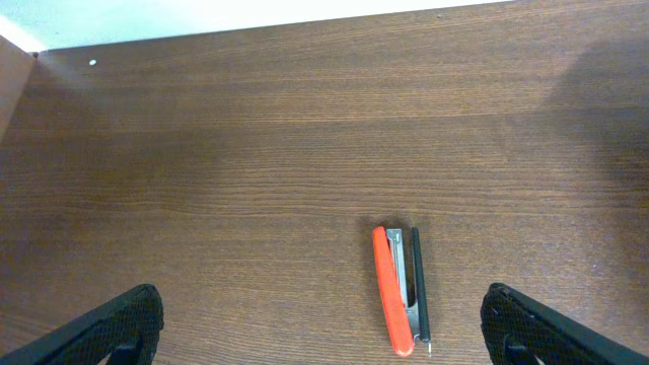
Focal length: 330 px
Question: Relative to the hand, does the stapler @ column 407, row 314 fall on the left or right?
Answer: right

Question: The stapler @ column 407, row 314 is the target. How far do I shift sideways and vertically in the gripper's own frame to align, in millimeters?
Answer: right 67 / down 140

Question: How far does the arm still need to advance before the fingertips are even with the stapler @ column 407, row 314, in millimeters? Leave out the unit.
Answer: 121

